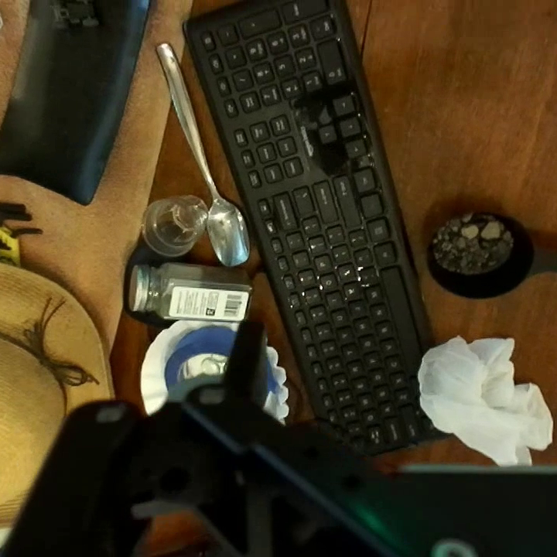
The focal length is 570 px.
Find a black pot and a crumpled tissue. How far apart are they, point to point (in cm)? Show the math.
Black pot: at (514, 262), depth ≈ 52.3 cm
Crumpled tissue: at (487, 398), depth ≈ 55.6 cm
Offset in the image plane ≈ 13.3 cm
Depth offset = 55.6 - 52.3 = 3.3 cm
Straight-line distance = sqrt(offset in the image plane^2 + depth offset^2) = sqrt(13.3^2 + 3.3^2) = 13.7 cm
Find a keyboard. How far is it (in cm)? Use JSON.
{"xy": [316, 224], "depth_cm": 52.7}
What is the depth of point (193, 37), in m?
0.489
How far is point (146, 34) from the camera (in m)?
0.508
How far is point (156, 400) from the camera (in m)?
0.598
